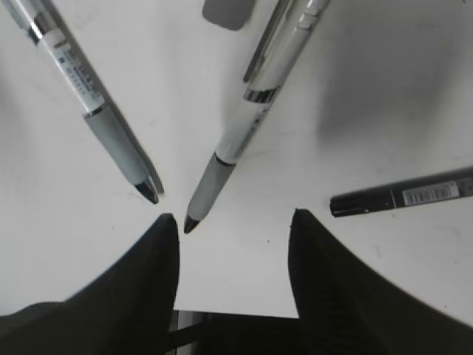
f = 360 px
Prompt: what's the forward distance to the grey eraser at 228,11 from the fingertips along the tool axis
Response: Estimated 30 mm.

